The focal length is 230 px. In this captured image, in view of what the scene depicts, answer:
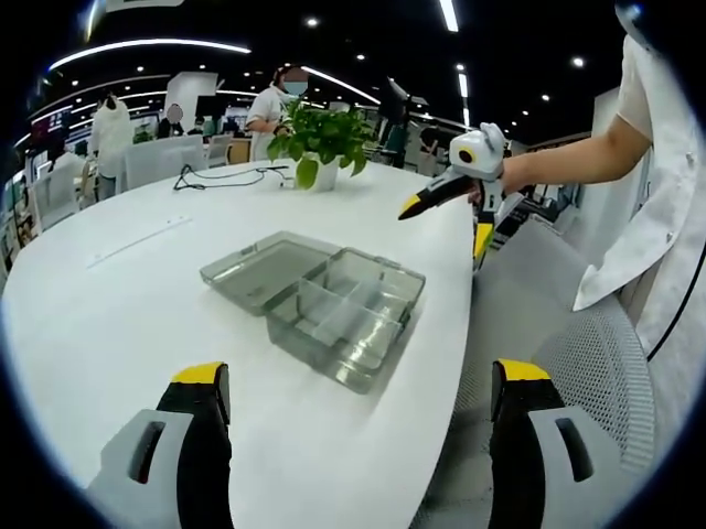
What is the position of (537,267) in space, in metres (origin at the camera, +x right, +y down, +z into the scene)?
(0.252, 0.006, 0.255)

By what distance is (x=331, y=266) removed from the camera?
28.7cm

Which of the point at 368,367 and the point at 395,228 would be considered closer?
the point at 368,367

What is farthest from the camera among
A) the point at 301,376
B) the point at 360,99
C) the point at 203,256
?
the point at 360,99

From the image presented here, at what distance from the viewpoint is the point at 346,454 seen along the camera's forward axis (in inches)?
5.11

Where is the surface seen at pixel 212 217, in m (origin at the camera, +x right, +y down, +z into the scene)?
(-0.324, -0.100, 0.436)

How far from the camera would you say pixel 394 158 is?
2.02 metres

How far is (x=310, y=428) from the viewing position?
0.476ft

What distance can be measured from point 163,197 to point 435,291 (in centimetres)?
78.9

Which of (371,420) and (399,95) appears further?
(399,95)

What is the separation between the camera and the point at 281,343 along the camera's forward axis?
0.679 feet

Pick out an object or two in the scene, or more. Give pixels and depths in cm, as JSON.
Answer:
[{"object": "box", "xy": [332, 303], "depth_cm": 22.1}]

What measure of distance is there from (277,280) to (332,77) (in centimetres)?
563.9

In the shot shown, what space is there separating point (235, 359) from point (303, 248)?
0.19 m

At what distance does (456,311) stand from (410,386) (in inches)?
5.86

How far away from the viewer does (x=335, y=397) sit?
0.572 feet

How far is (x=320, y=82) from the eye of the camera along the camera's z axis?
13.786 feet

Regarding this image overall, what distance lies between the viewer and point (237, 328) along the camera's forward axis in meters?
0.21
